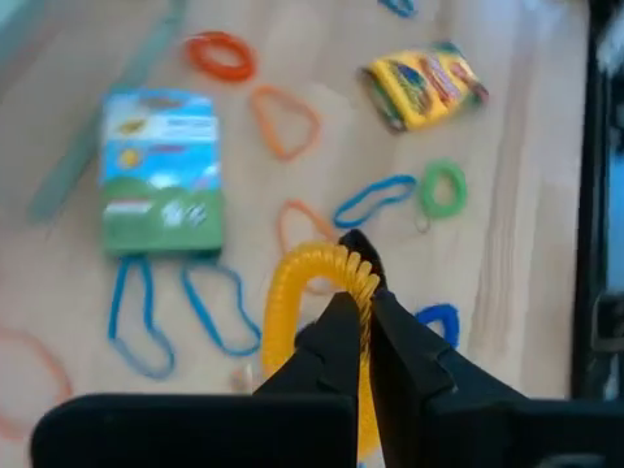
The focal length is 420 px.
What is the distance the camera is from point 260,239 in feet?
0.989

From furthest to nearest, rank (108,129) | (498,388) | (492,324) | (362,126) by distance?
(362,126)
(492,324)
(108,129)
(498,388)

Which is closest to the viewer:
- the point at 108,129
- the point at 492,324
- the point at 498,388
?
the point at 498,388

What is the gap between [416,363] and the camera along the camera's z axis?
0.069 m

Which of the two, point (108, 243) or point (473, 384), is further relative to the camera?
point (108, 243)

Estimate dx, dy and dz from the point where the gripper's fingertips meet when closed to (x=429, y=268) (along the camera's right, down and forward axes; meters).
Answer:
(0.081, 0.007, 0.219)

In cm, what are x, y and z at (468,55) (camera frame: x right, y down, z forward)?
(15.9, -18.1, 42.4)

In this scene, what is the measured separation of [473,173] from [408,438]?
0.343 metres

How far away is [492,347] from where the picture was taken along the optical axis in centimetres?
31.9

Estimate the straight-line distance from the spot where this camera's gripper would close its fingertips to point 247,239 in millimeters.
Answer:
199

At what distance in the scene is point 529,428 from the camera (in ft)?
0.117

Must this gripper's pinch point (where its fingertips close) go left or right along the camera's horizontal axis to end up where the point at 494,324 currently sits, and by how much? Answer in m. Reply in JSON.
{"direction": "right", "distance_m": 0.132}

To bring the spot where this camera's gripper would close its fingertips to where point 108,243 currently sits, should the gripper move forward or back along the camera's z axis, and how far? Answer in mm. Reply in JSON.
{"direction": "forward", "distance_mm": 140}

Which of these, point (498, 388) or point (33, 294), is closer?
point (498, 388)

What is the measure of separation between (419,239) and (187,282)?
0.179 metres

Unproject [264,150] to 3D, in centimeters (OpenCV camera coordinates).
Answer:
(-3.7, -6.5, 32.8)

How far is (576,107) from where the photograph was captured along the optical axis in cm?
44.1

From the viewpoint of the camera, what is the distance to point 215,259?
28.9cm

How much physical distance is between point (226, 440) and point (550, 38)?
0.566 metres

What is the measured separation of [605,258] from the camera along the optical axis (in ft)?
1.226

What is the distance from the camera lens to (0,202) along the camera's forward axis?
0.267 meters

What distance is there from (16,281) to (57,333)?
0.135 ft

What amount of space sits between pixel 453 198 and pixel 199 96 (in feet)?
0.714

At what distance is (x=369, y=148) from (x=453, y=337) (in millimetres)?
164

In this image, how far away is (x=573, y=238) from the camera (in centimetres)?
37.8

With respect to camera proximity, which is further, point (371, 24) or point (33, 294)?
point (371, 24)

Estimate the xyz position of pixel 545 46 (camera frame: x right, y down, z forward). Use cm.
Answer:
(25.9, -20.9, 46.1)
